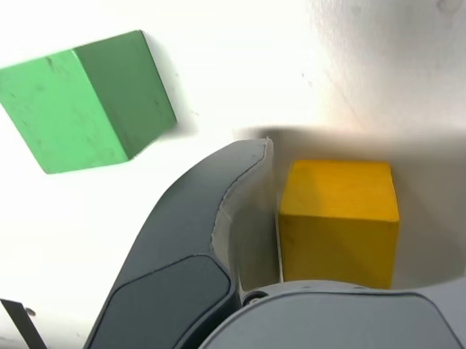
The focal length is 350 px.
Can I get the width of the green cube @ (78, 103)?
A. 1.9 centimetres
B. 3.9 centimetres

B

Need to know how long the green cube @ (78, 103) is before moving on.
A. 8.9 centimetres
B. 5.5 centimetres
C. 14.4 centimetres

B

